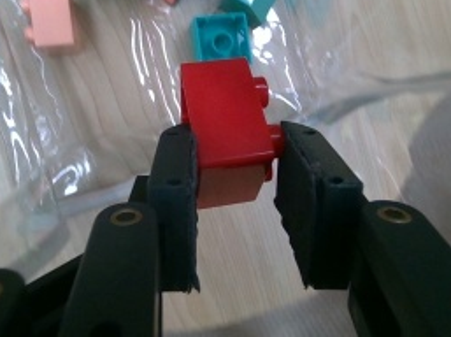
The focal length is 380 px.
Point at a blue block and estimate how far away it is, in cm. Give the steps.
Location: (221, 34)
Opposite edges: (193, 37), (250, 37)
Size in the image = 250 - 193 = 57 px
Actual size ≈ 3.4 cm
Distance = focal length * actual size / size in the image = 380 * 3.4 / 57 = 22.7 cm
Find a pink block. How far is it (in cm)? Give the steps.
Location: (44, 4)
Opposite edges: (30, 18), (70, 13)
Size in the image = sqrt((70 - 30)^2 + (18 - 13)^2) = 40 px
Actual size ≈ 2.0 cm
Distance = focal length * actual size / size in the image = 380 * 2.0 / 40 = 19.0 cm
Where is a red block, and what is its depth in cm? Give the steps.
Location: (223, 95)
Opposite edges: (219, 62), (245, 200)
Size in the image = sqrt((245 - 219)^2 + (200 - 62)^2) = 140 px
Actual size ≈ 3.7 cm
Distance = focal length * actual size / size in the image = 380 * 3.7 / 140 = 10.0 cm
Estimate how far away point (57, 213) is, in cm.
22.9
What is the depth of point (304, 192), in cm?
7.7
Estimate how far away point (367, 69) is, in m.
0.27
